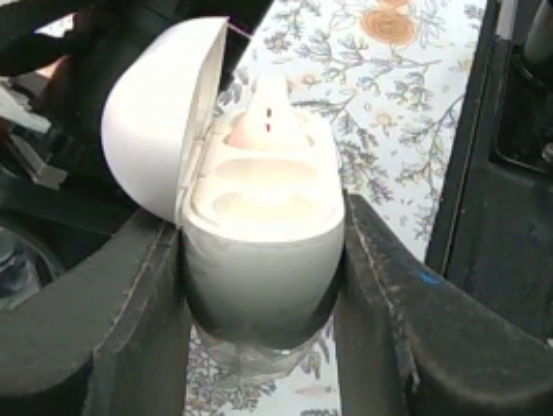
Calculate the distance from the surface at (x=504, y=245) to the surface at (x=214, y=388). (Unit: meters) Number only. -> 0.184
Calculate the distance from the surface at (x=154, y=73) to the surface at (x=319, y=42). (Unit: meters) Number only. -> 0.440
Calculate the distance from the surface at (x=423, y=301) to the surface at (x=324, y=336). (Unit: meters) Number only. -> 0.313
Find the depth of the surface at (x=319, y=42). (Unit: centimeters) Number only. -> 54.7
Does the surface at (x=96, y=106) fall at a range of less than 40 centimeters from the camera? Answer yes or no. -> yes
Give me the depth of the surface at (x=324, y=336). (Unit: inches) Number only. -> 15.9
